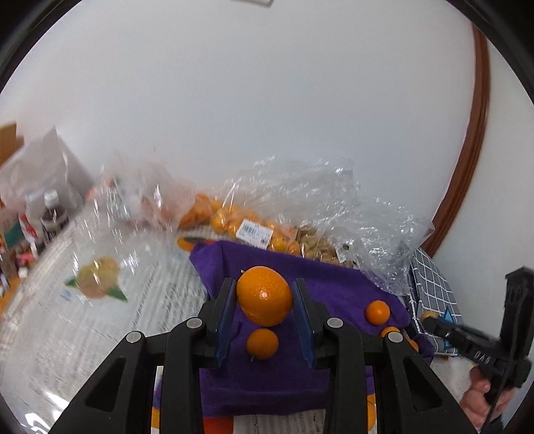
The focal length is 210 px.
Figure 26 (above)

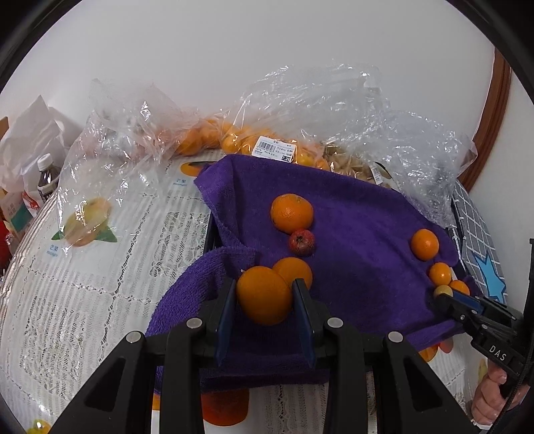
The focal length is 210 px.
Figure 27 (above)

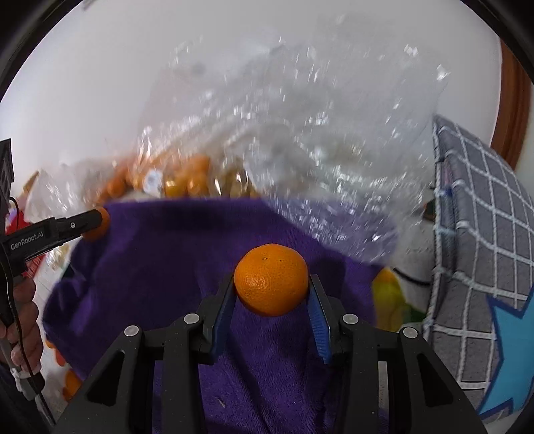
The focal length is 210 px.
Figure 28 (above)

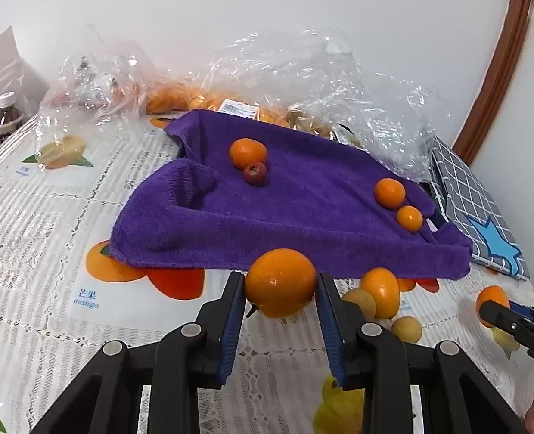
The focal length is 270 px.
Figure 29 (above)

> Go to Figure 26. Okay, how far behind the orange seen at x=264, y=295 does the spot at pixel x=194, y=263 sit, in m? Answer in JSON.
{"answer_m": 0.15}
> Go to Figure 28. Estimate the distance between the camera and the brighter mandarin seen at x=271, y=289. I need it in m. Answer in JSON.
{"answer_m": 0.10}
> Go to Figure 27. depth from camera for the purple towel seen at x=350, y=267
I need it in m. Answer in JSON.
{"answer_m": 0.19}
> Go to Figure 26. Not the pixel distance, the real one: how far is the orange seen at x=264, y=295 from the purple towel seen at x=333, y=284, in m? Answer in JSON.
{"answer_m": 0.26}
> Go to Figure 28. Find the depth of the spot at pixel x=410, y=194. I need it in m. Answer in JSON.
{"answer_m": 0.14}
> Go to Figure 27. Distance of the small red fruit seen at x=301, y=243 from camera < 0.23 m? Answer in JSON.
{"answer": true}
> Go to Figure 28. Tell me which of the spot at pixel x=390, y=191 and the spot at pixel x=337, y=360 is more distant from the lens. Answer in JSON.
{"answer": "spot at pixel x=390, y=191"}
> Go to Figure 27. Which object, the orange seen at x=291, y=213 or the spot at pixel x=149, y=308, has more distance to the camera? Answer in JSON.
{"answer": "orange seen at x=291, y=213"}
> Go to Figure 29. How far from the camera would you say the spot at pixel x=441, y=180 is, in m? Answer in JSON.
{"answer_m": 0.41}
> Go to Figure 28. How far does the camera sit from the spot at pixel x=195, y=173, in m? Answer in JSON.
{"answer_m": 0.26}
